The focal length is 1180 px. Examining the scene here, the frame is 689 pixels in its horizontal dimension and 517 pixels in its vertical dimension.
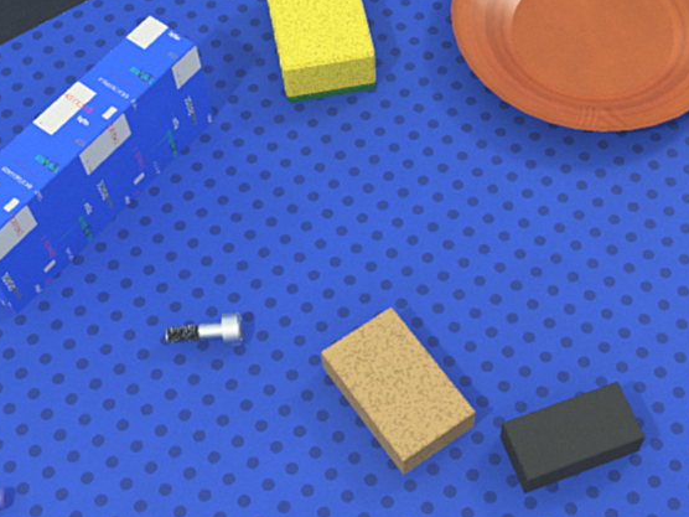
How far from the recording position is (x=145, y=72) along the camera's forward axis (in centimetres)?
70.5

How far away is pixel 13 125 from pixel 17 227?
140mm

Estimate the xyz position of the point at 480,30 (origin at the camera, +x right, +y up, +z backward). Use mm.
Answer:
(91, 153, -790)

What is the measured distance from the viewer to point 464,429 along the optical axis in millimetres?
658

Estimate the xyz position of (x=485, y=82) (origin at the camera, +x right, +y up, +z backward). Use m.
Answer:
(0.091, 0.114, -0.759)

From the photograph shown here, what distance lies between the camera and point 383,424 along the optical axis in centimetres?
64.5

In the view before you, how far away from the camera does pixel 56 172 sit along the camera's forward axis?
2.210 ft

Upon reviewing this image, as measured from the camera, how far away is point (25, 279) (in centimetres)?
70.5

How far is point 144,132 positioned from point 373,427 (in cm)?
22.8

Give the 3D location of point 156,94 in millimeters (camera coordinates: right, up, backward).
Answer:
(-111, 97, -712)

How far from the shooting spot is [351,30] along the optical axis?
2.512ft

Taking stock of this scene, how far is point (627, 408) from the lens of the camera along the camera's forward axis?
641 millimetres

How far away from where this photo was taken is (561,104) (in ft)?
2.491

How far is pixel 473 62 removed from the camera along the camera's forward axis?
0.768 m

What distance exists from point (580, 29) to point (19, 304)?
408 millimetres
